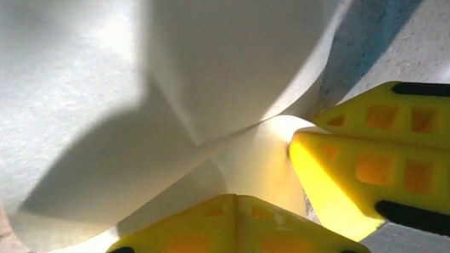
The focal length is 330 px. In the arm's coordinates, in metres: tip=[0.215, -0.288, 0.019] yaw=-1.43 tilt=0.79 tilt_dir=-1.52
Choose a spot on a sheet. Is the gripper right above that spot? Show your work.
Sheet: at (172, 17)
Spot straight below the gripper: (216, 198)
Error right in the picture ~ -0.009 m
Error up in the picture ~ 0.057 m
Picture right, in the arm's axes = (cos(yaw), sin(yaw)) = (cos(-1.43), sin(-1.43)) = (0.140, -0.990)
Picture up, in the arm's axes = (-sin(yaw), cos(yaw)) = (0.990, 0.140)
Move = error right * picture right + error up * picture up = -0.009 * (0.140, -0.990) + 0.057 * (0.990, 0.140) = (0.055, 0.017) m
Goal = tip + move = (0.215, -0.288) + (0.055, 0.017) = (0.270, -0.271) m
Distance to move = sqrt(0.055**2 + 0.017**2) = 0.058 m
Lined up (within 0.02 m)? 0.058 >= 0.02, so no
